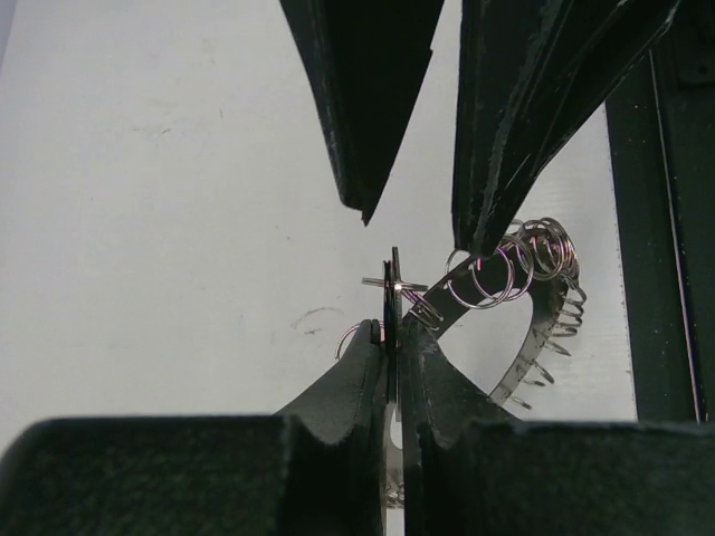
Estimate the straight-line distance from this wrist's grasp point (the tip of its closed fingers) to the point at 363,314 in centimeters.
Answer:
23.1

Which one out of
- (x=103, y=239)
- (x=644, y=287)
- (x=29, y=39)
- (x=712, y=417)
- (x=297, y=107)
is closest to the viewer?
(x=712, y=417)

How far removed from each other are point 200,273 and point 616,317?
348 mm

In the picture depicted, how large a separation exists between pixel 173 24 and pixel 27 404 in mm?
424

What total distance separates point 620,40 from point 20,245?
630 mm

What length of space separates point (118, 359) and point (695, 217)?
491 millimetres

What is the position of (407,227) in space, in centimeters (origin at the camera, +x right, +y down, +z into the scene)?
(4.0, -3.2, 38.1)

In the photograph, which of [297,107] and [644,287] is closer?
[644,287]

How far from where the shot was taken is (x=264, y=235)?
436 millimetres

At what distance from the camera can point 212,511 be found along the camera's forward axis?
1.22 inches

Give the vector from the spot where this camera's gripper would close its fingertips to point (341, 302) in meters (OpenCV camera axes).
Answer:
(-0.026, 0.007, 0.242)

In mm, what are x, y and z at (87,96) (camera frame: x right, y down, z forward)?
(-306, -195, 584)

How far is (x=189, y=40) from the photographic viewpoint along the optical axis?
53.8 centimetres

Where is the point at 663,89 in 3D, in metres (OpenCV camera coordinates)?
(0.218, -0.128, 0.325)

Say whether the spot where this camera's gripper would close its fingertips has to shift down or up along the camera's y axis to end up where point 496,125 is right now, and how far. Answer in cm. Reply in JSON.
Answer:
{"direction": "up", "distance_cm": 4.9}

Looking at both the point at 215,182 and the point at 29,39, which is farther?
the point at 29,39

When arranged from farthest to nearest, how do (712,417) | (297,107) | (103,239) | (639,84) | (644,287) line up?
(103,239) > (297,107) > (639,84) > (644,287) > (712,417)

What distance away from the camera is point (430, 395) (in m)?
0.085

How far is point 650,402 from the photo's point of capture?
11.31 inches

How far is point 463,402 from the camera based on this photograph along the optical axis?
0.081 m

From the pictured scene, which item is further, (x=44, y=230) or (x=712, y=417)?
(x=44, y=230)

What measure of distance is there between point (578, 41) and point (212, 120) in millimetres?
449

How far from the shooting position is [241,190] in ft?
1.505

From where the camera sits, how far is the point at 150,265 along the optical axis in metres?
0.483

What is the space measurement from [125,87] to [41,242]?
0.628ft

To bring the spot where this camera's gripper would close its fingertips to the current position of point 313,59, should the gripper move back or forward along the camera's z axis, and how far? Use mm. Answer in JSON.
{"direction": "back", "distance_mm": 28}

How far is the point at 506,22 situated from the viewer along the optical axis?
8.4 centimetres
